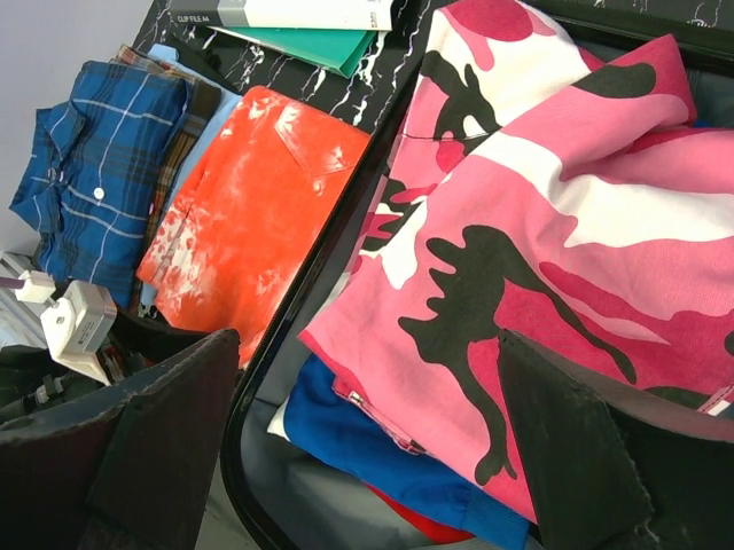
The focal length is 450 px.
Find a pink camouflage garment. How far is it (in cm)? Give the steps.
Pixel: (556, 206)
Edges: (467, 478), (647, 45)
Apparent span = √((647 − 467)² + (478 − 45)²) = 469 px
True span ≈ 28.0 cm
Depth = focal length × true span ÷ apparent span = 450 × 28.0 ÷ 469 = 26.9 cm
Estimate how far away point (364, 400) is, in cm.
31.7
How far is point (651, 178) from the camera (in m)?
0.260
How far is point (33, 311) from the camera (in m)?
0.644
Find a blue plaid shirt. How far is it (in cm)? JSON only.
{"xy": [87, 186], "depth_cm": 49.9}
